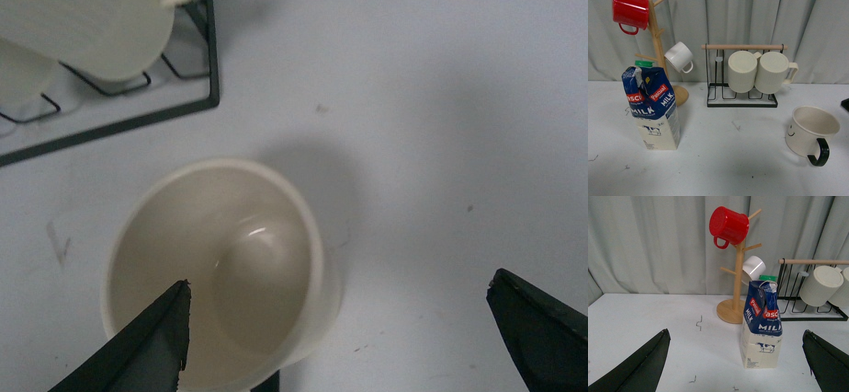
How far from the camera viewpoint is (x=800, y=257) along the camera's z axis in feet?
1.746

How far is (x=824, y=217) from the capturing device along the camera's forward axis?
478 millimetres

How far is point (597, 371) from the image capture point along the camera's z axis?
1.157ft

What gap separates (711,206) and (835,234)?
38.2 cm

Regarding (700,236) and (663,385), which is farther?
(700,236)

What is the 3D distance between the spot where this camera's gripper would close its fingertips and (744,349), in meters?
0.275

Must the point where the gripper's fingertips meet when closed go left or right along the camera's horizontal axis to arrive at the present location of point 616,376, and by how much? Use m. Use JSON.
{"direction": "left", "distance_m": 0.049}

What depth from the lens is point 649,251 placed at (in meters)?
0.518

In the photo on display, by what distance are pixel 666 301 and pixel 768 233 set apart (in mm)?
416

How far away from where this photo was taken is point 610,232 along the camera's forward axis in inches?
19.01

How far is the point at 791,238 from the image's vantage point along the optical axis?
0.508 metres

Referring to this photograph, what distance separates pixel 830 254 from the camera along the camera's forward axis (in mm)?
526

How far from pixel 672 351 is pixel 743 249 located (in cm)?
31.4

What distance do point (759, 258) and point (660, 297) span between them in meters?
0.388

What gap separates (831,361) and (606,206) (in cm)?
58.2

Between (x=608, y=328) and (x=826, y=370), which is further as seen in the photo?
(x=608, y=328)

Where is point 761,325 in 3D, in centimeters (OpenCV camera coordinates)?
(7.8, 5.3, 29.8)

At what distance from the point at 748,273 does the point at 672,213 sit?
0.886ft

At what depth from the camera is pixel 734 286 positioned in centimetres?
48.8

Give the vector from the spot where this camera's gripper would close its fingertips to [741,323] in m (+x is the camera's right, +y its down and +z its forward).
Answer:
(0.061, 0.061, 0.393)

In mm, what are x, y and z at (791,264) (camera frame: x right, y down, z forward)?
(216, -96, 480)

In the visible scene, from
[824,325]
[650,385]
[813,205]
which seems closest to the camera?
[650,385]

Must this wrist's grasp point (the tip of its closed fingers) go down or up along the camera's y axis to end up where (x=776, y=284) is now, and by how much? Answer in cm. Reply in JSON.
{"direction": "up", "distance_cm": 4.2}

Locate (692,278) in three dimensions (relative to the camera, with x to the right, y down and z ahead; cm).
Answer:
(-9.2, -6.3, 58.2)

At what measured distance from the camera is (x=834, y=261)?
0.486m

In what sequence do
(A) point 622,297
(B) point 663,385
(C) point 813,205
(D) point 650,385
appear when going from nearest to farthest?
(D) point 650,385, (B) point 663,385, (C) point 813,205, (A) point 622,297

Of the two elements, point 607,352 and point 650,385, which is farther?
point 607,352
